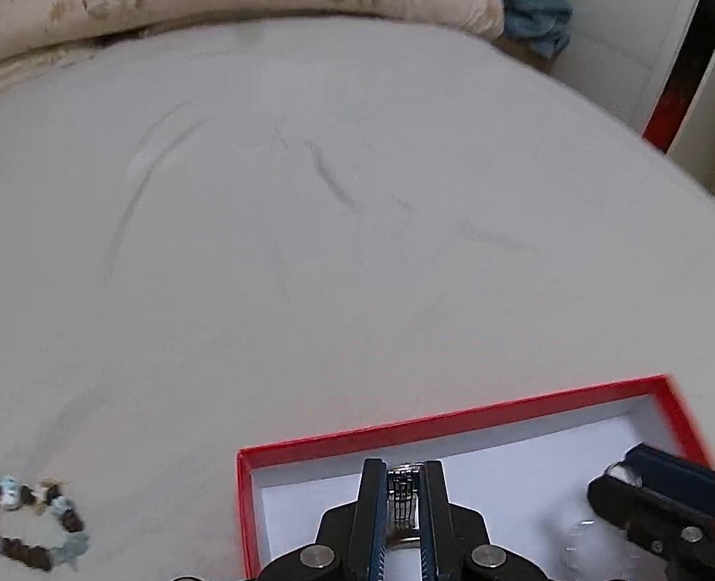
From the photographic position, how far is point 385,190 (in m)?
0.336

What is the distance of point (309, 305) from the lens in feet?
0.799

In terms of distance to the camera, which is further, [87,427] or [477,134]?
[477,134]

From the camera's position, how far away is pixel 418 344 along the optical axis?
0.750 ft

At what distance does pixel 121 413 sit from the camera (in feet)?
0.613

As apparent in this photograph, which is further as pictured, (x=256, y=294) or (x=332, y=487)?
(x=256, y=294)

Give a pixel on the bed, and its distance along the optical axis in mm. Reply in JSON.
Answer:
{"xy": [323, 235], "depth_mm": 290}

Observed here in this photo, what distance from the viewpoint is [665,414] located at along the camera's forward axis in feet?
0.542

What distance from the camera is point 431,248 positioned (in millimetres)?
288

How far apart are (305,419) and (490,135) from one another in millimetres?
387

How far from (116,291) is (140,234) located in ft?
0.190

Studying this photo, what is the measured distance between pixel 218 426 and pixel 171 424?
0.025 metres

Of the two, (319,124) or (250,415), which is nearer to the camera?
(250,415)

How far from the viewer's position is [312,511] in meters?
0.157

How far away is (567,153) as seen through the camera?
0.451 meters

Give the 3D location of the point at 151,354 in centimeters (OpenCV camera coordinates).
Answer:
(-11.3, 3.1, 21.3)

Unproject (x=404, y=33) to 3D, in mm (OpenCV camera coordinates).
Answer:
(89, -591, 846)

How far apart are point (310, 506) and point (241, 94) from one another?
1.598ft

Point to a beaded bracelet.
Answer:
(24, 525)
